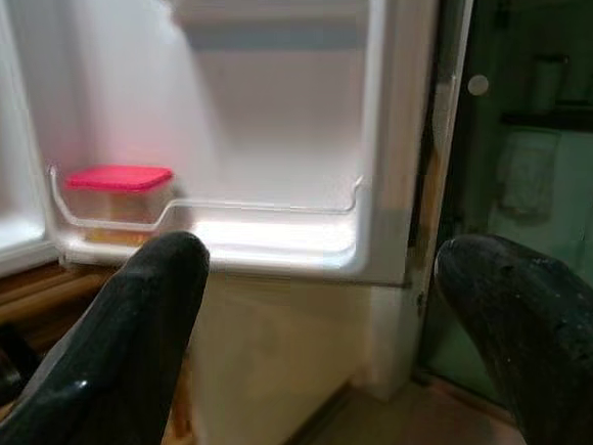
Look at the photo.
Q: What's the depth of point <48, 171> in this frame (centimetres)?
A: Around 45 cm.
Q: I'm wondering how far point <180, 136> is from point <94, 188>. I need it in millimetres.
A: That's roughly 98 mm.
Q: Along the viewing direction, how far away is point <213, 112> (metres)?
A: It's 0.41 m away.
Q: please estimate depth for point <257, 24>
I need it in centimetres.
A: 37 cm from the camera.
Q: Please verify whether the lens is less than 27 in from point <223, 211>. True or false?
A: True
